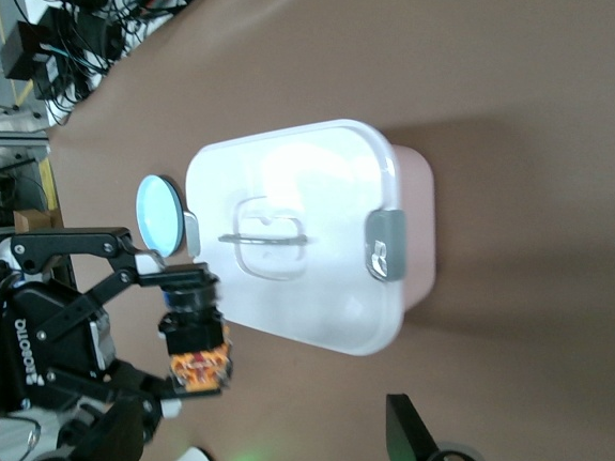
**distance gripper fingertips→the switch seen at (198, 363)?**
15.8 centimetres

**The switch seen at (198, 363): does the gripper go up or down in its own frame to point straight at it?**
down

